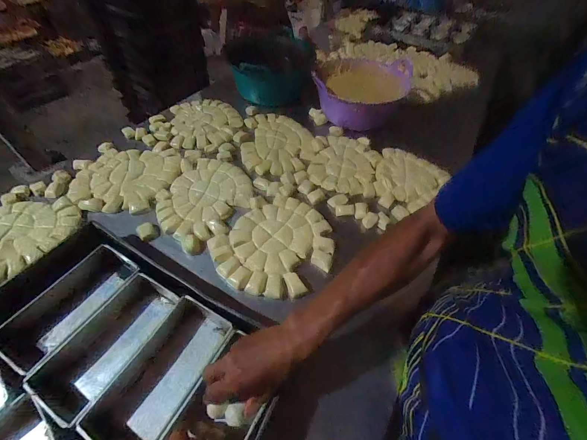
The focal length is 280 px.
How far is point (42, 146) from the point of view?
4.238 feet

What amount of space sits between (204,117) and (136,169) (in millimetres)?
257

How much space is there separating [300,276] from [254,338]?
18.6 cm

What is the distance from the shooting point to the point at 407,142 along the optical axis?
3.340ft

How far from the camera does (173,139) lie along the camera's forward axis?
744 mm

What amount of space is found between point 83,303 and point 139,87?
5.149 ft

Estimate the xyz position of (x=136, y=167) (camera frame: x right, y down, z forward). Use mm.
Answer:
(-383, -129, 673)

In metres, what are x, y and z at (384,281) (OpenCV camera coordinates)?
(0.122, 0.082, 0.367)

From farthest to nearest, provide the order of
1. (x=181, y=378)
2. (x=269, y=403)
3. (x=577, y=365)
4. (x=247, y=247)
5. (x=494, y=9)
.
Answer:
(x=494, y=9), (x=247, y=247), (x=181, y=378), (x=269, y=403), (x=577, y=365)

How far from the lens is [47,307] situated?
0.452 metres

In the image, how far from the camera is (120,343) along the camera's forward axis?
44.4 cm

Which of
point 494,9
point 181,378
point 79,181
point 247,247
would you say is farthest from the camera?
point 494,9

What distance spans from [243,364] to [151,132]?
0.693 metres

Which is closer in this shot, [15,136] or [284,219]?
[284,219]

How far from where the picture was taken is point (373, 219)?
0.622 meters

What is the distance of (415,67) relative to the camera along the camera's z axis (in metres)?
1.142

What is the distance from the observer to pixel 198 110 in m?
0.833

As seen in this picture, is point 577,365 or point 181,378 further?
point 181,378

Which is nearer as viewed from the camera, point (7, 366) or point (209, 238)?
point (7, 366)

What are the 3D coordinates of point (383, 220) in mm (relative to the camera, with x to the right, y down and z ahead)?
(200, 1, 614)

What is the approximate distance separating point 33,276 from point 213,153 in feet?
1.481

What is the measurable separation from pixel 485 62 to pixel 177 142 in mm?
1250

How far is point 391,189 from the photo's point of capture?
678mm
